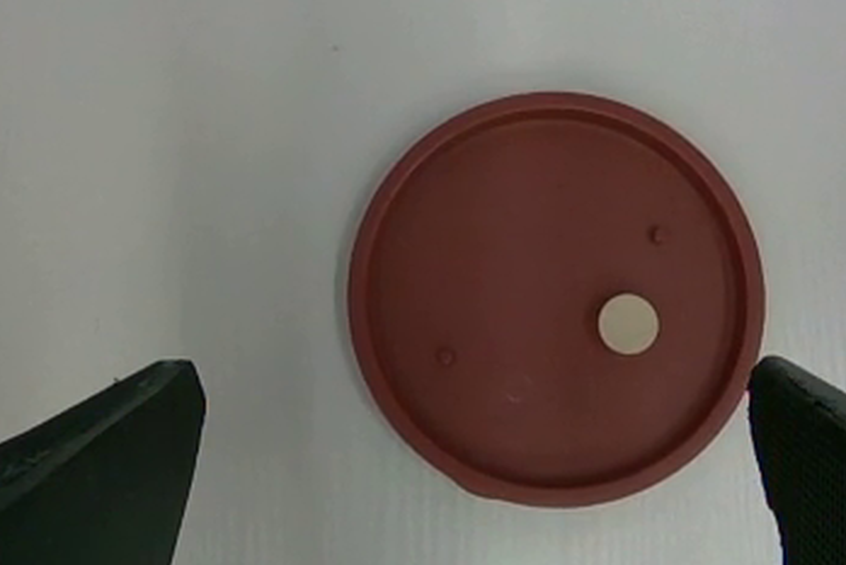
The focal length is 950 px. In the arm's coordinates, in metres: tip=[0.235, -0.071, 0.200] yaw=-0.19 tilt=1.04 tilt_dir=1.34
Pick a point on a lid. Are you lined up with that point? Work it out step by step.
Lid: at (558, 294)
Going straight down, the gripper lands at: (443, 406)
Offset right in the picture ≈ 0.040 m
Offset up in the picture ≈ 0.038 m
Picture right, in the arm's axes = (cos(yaw), sin(yaw)) = (cos(-0.19), sin(-0.19)) = (0.982, -0.189)
Picture up, in the arm's axes = (-sin(yaw), cos(yaw)) = (0.189, 0.982)
Move = offset right × picture right + offset up × picture up = 0.040 × (0.982, -0.189) + 0.038 × (0.189, 0.982) = (0.046, 0.030) m
Target = tip + move = (0.235, -0.071) + (0.046, 0.030) = (0.281, -0.041) m
Length of the move = √(0.046² + 0.030²) = 0.055 m
Lined up (within 0.02 m)? 0.055 ≥ 0.02, so no
